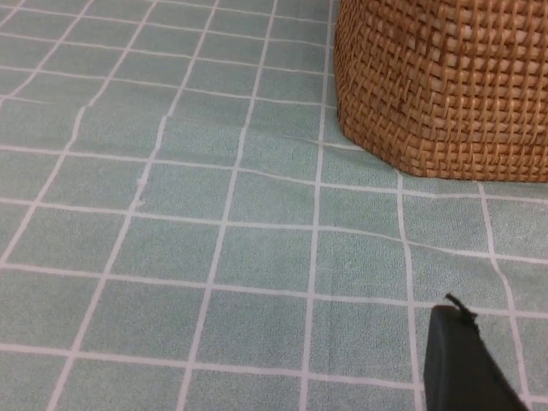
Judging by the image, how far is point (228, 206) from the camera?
282mm

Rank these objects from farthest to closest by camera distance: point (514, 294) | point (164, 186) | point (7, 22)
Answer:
1. point (7, 22)
2. point (164, 186)
3. point (514, 294)

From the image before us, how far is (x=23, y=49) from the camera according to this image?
1.251 ft

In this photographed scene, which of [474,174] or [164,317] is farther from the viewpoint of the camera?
[474,174]

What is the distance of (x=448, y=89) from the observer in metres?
0.264

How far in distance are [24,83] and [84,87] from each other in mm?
38

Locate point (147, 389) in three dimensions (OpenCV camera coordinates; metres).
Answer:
(-0.049, 0.073, 0.209)

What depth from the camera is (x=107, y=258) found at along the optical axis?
0.832 ft

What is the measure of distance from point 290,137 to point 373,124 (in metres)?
0.053

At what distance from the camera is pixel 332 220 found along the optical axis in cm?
27.7

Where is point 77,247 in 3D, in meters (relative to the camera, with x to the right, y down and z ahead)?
(-0.094, 0.020, 0.258)

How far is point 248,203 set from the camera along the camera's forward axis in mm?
284

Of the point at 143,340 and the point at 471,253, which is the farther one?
the point at 471,253

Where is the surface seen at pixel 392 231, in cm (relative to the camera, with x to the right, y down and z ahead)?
(6.3, 1.4, 27.4)

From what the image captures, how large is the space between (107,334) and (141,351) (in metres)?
0.017

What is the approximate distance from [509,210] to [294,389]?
165 millimetres

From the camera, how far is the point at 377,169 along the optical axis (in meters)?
0.309

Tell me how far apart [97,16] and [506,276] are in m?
0.355

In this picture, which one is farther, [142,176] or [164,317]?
[142,176]

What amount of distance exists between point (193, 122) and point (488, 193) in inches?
7.26

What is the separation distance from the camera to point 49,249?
0.840 ft

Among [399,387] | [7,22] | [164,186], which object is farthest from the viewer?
[7,22]

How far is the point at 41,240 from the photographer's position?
26.0 cm
